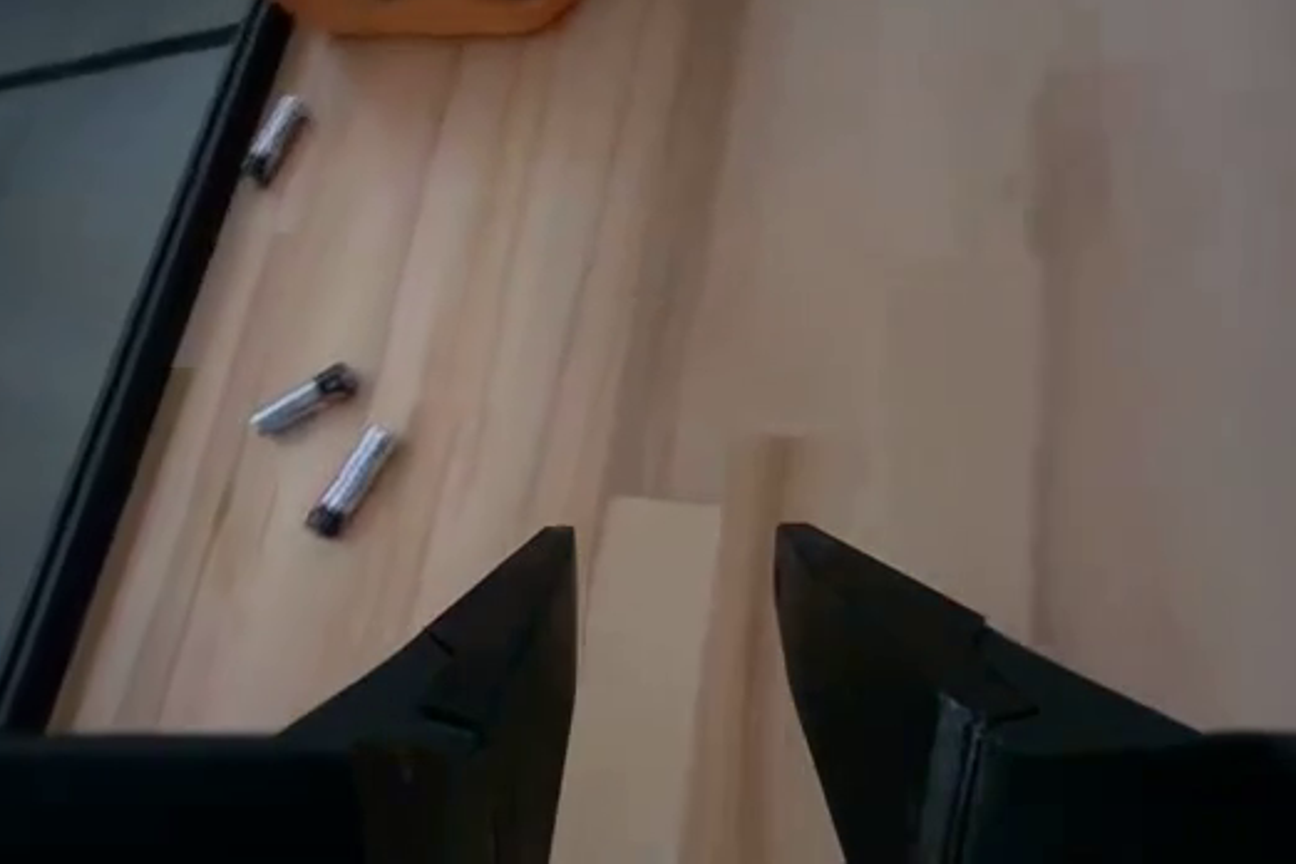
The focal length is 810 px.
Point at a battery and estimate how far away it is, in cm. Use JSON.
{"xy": [284, 117], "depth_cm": 42.2}
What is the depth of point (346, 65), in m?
0.433
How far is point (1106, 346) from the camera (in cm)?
24.2
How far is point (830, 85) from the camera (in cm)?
31.0
